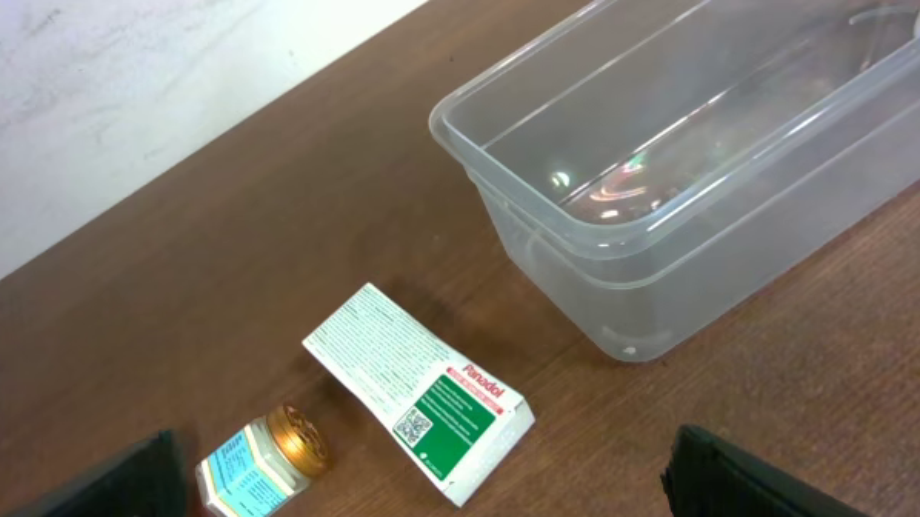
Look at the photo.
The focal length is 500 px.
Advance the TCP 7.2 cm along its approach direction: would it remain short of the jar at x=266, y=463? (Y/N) Y
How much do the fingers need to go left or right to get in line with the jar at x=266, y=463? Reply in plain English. 7.3 cm to the left to line up with the jar at x=266, y=463.
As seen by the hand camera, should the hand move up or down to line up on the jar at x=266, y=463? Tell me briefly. Down in the wrist-cam view.
